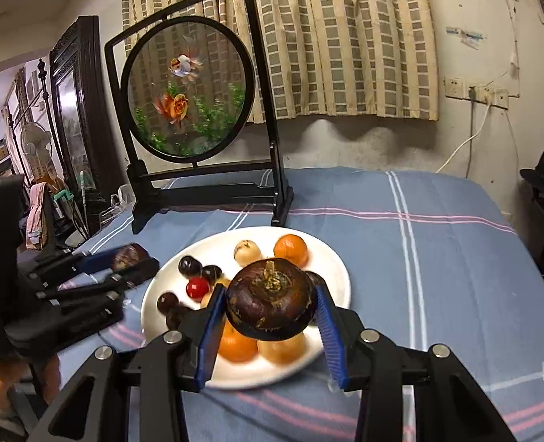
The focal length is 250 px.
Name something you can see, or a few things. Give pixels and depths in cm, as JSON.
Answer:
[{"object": "blue tablecloth", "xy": [436, 253], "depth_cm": 28.4}]

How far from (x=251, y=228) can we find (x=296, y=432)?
293 mm

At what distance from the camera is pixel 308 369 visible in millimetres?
206

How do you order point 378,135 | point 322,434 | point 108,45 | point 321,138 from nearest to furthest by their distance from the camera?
point 322,434, point 108,45, point 378,135, point 321,138

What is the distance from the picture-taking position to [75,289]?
0.115 m

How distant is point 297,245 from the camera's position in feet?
1.033

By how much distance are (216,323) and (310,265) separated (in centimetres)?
24.6

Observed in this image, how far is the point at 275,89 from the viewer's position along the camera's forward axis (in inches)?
32.69

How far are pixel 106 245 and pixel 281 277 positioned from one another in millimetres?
516

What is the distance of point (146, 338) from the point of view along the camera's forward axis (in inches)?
8.72

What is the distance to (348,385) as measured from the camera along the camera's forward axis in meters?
0.059

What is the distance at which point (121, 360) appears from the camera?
0.201 ft

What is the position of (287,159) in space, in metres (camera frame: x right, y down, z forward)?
(0.071, -0.284, 1.106)

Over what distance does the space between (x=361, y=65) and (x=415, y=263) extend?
2.638ft

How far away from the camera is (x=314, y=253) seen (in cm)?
32.6

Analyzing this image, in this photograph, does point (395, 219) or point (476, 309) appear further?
point (395, 219)

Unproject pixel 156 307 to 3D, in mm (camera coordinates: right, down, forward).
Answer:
(-148, 110, 276)

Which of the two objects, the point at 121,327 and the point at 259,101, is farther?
the point at 259,101
